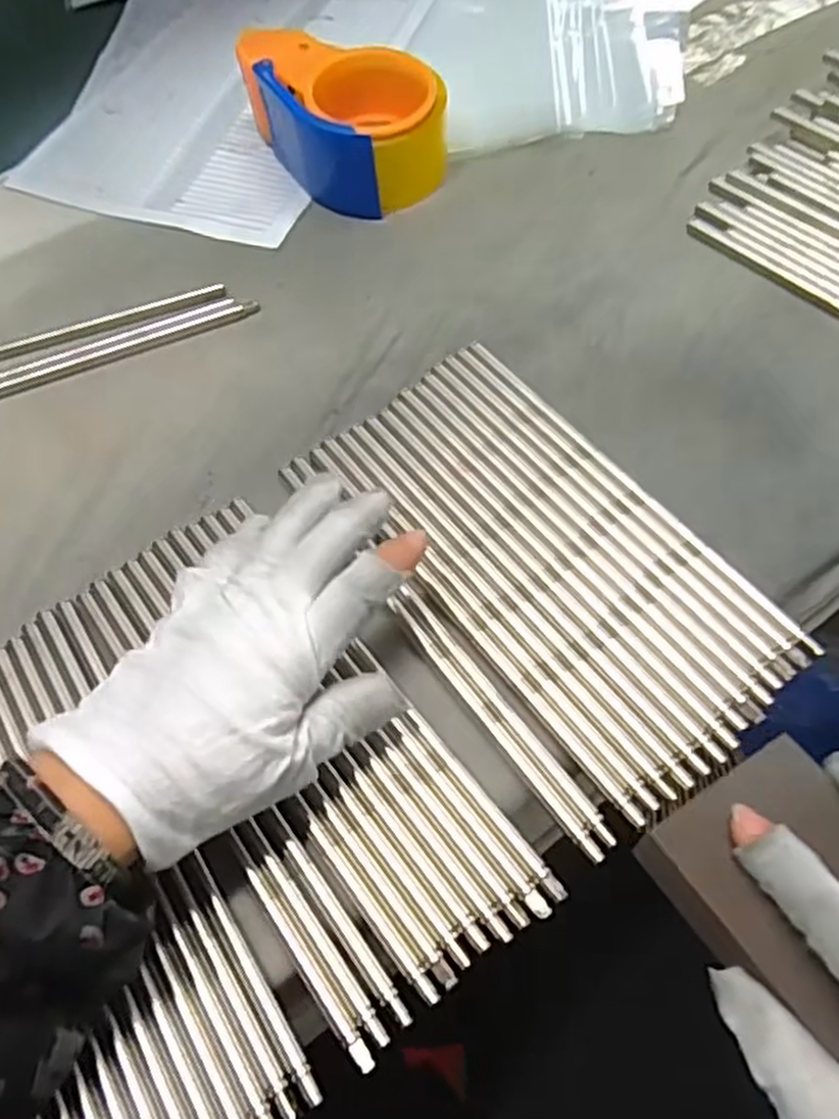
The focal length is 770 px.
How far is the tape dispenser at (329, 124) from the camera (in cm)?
48.1
